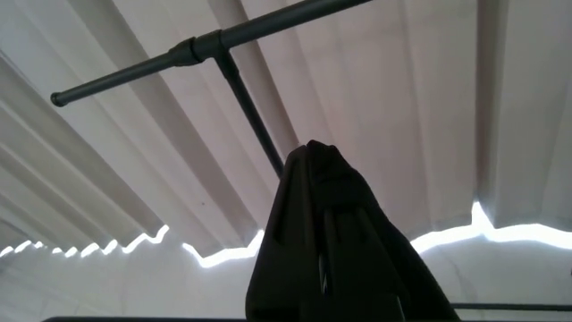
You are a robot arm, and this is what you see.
From the viewpoint of this photo, the spot at pixel 435,261 is 115.5 cm away.
As far as I can tell, the spot at pixel 464,80 is 75.2 cm from the camera.
The estimated distance from the spot at pixel 464,80 to the spot at pixel 435,261 is 74.0 cm.
Seen from the camera, the spot at pixel 499,189 lies at a depth of 97.4 cm.
Measured from the camera, the spot at pixel 37,243 is 217.9 cm away.
